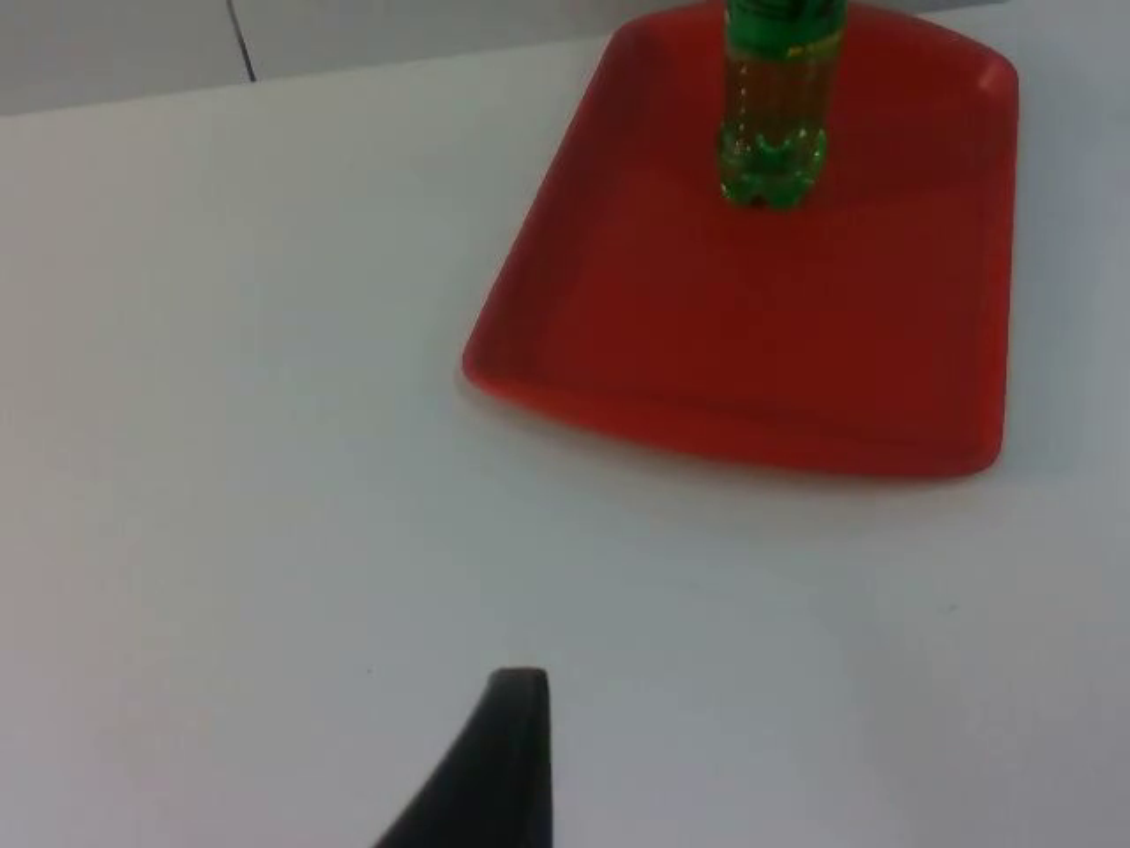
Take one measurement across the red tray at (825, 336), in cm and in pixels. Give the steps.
Physical span: about 25.5 cm
Opposite edges: (529, 217), (1010, 249)
Span in the image = sqrt((1010 - 529)^2 + (249 - 217)^2) = 482 px
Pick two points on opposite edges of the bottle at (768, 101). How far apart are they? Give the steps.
Physical span: about 5.2 cm
Opposite edges: (726, 99), (827, 105)
Span in the image = sqrt((827 - 726)^2 + (105 - 99)^2) = 101 px
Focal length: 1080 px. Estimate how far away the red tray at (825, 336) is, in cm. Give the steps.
Distance from the camera = focal length * physical span / span in the image = 1080 * 25.5 / 482 = 57.1 cm
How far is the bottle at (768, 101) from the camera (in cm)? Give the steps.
Distance from the camera = focal length * physical span / span in the image = 1080 * 5.2 / 101 = 55.6 cm
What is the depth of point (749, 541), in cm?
47.1
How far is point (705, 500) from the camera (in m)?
0.486
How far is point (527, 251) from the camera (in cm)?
57.7
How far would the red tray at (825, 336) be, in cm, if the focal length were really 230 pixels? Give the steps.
Distance from the camera = focal length * physical span / span in the image = 230 * 25.5 / 482 = 12.2 cm
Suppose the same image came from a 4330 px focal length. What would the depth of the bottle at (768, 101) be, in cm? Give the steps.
Distance from the camera = focal length * physical span / span in the image = 4330 * 5.2 / 101 = 222.9 cm
